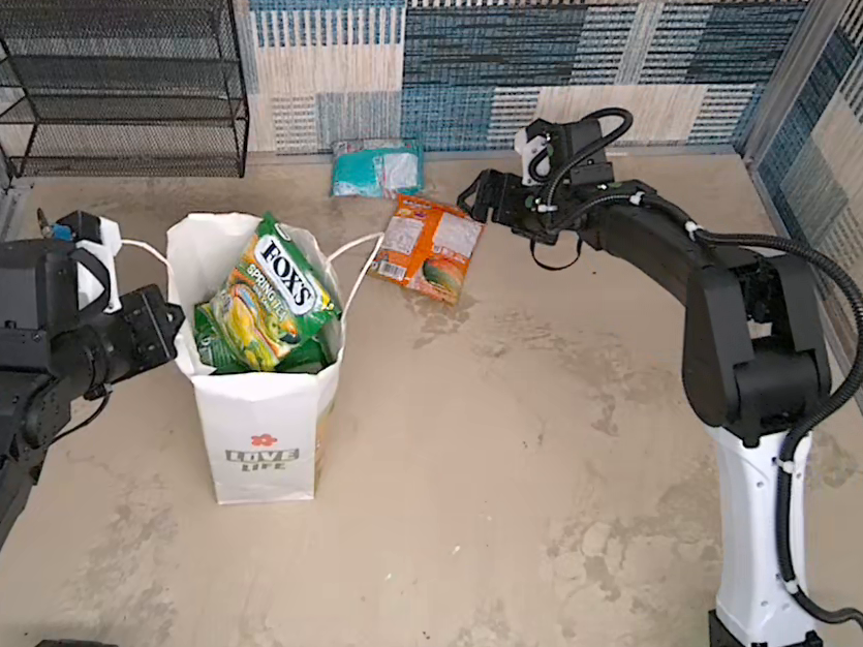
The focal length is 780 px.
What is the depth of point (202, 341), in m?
0.86
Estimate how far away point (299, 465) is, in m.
0.81
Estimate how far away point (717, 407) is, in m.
0.62
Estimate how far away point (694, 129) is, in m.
1.27
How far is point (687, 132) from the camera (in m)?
1.27
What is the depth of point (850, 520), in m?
0.89
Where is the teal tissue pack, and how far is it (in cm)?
(355, 172), 118.8 cm
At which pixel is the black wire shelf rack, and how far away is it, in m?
(85, 59), 1.125 m
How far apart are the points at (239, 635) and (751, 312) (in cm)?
58.4
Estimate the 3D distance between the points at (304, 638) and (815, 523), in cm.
58.5
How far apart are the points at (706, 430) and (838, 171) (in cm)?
63.3
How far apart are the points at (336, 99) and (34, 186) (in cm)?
48.6
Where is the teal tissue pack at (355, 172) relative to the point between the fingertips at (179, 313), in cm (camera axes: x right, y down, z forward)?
17.2, -17.0, 43.6
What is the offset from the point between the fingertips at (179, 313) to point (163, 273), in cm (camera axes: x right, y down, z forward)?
-1.8, -3.8, 1.3
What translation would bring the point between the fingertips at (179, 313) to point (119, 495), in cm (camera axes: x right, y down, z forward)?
-9.9, 22.2, 14.2
